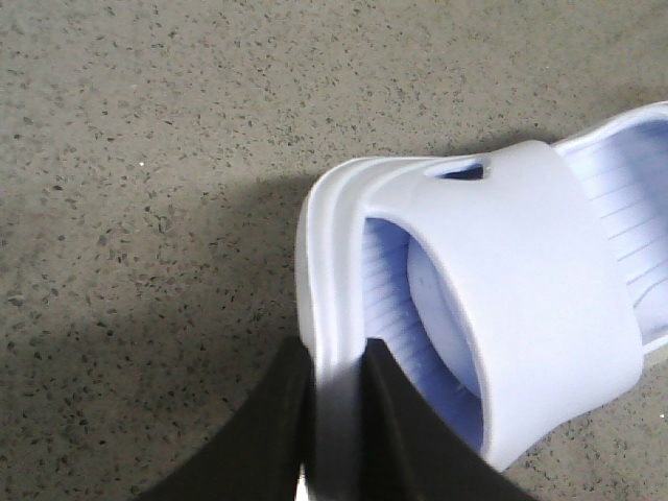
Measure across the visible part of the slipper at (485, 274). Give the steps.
True size ≈ 10.2 cm
Edges: (464, 157), (519, 455)
Size in pixels = sqrt((519 - 464)^2 + (455 - 157)^2) = 303 px
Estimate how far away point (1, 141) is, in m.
0.188
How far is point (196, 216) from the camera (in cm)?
21.3
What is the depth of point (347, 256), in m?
0.120
